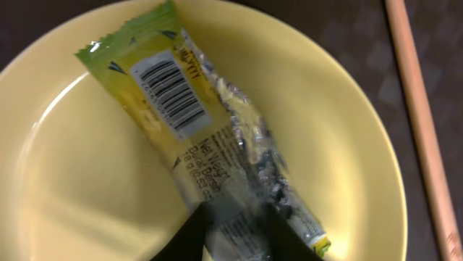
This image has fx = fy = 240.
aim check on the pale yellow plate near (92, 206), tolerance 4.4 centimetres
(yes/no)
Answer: No.
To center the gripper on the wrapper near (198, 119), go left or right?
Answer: left
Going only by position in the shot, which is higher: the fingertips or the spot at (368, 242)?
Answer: The fingertips.
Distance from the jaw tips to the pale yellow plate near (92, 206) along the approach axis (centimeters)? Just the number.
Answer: 1.3
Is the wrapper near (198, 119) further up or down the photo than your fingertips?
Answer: Up.
